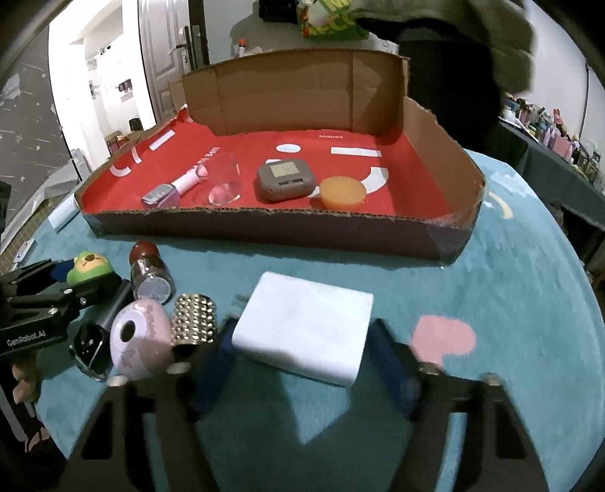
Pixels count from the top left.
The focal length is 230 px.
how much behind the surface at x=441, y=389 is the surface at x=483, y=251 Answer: 4 inches
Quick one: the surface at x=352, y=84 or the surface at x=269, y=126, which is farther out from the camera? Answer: the surface at x=269, y=126
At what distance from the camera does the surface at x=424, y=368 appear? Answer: 3 inches
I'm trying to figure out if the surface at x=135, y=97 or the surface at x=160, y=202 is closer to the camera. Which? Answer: the surface at x=160, y=202
